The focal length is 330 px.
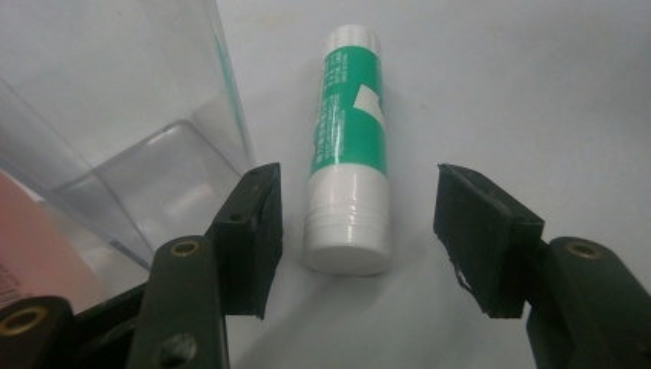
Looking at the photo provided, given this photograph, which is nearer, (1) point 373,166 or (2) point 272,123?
(1) point 373,166

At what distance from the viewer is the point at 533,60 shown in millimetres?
164

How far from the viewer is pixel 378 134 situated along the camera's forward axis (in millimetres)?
110

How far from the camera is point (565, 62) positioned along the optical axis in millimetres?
163

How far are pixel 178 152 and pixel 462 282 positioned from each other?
4.48 inches

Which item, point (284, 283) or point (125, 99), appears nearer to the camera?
point (284, 283)

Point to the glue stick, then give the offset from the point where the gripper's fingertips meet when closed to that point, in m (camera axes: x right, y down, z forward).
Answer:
[349, 145], offset (-0.002, -0.014, -0.008)

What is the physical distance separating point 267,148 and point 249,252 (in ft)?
0.23

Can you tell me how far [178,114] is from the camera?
0.471 feet

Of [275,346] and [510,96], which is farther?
[510,96]

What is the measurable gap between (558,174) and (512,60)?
6.8cm

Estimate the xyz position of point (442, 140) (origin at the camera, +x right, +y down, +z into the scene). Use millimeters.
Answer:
(48, -18, 137)

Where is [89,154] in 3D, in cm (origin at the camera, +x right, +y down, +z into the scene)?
(-9.4, -1.2, 13.2)

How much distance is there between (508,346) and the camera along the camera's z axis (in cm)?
9.6

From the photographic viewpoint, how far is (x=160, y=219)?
0.382 ft

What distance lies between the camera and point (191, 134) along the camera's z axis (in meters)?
0.14

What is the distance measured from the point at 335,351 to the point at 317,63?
126 millimetres

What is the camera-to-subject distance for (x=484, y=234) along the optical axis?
0.229 ft
